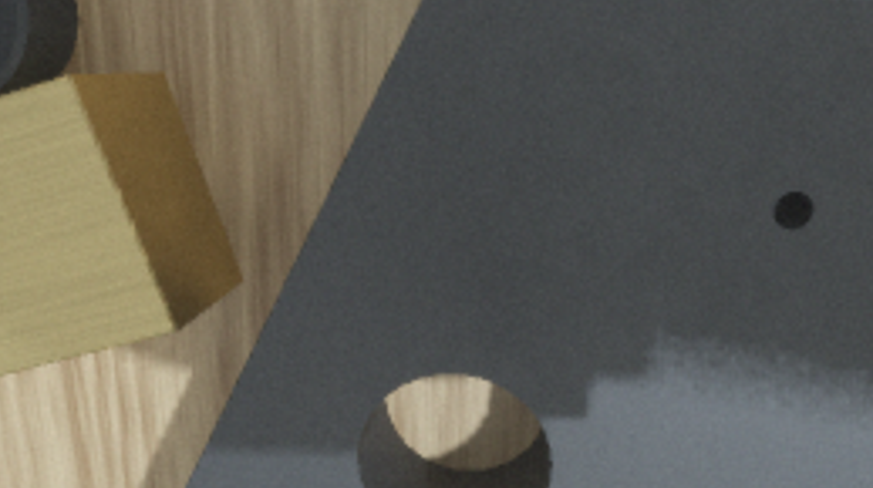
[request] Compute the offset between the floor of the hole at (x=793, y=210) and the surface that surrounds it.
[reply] 1.3 cm.
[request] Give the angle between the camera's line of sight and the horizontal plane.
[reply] 75 degrees.
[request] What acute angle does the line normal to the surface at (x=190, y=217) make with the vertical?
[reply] 90 degrees.
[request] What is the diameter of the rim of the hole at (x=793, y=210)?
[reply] 0.7 cm.
